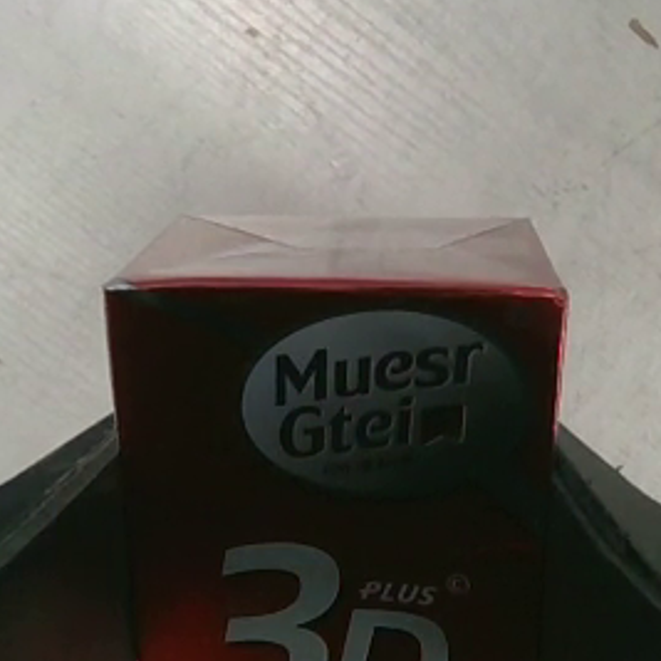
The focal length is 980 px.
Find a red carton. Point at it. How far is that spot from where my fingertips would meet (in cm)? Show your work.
Where the fingertips would meet: at (335, 430), depth ≈ 14.9 cm
Red carton: at (337, 387), depth ≈ 11.2 cm
Ahead = object depth - fingertip depth = 11.2 - 14.9 = -3.7 cm
Right of the fingertips ≈ 0.1 cm
Down from the fingertips ≈ -0.9 cm
Total distance = √(ahead² + right² + down²) = √((-3.7)² + 0.1² + (-0.9)²) = 3.8 cm
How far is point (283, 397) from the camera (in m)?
0.112
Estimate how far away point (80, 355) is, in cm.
30.7
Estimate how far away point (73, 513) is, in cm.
10.0
